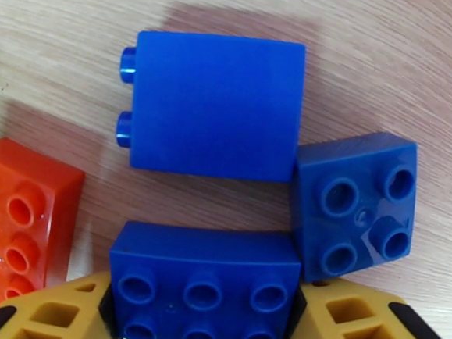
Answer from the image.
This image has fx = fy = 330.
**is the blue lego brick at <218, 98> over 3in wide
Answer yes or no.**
no

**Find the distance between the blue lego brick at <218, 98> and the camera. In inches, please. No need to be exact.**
3in.

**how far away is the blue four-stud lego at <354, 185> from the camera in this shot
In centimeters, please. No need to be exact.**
Maybe 7cm.

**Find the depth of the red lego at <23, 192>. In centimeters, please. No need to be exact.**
7cm or so.

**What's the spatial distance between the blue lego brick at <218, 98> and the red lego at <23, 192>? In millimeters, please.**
53mm

